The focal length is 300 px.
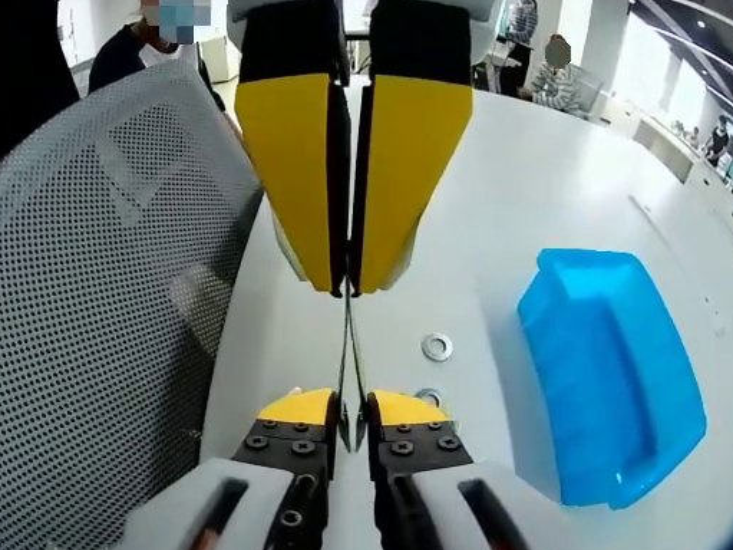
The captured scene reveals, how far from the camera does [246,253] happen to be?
0.732 feet

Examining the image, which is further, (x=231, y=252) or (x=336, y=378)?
(x=231, y=252)

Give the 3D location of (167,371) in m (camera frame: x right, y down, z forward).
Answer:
(-0.125, 0.063, 0.156)

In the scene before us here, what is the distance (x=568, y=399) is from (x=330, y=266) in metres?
0.159

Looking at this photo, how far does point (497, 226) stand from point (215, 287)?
25.5cm

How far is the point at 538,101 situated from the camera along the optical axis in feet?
5.474

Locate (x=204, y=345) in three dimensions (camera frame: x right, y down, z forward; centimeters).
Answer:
(-11.5, 5.2, 19.2)

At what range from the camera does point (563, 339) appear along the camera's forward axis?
147 mm

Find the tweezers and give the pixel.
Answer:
[349,335]

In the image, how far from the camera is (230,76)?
10.224 ft

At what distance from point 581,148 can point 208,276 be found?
68.3cm

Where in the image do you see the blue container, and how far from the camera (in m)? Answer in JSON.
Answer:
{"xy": [551, 378], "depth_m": 0.155}

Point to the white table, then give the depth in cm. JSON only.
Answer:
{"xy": [497, 175], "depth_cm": 33.7}

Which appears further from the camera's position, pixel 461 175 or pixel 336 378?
pixel 461 175

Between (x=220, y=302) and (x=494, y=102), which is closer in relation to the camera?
(x=220, y=302)

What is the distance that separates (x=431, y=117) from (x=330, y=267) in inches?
1.46

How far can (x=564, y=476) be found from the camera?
11.8 cm

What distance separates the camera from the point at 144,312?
15.0 cm

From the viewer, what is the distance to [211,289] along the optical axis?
211 mm

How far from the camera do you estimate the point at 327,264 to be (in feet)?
0.208
